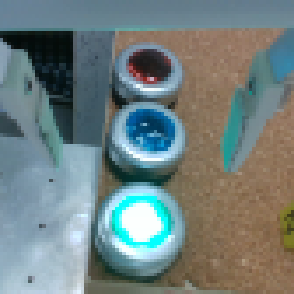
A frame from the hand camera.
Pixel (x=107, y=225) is 4 centimetres above the table.
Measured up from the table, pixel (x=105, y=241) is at 3 centimetres.
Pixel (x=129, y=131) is 4 centimetres above the table.
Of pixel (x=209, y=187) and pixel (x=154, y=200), pixel (x=154, y=200) is higher.
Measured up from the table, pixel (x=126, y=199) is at 4 centimetres.
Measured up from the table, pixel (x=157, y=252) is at 4 centimetres.
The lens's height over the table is 29 centimetres.
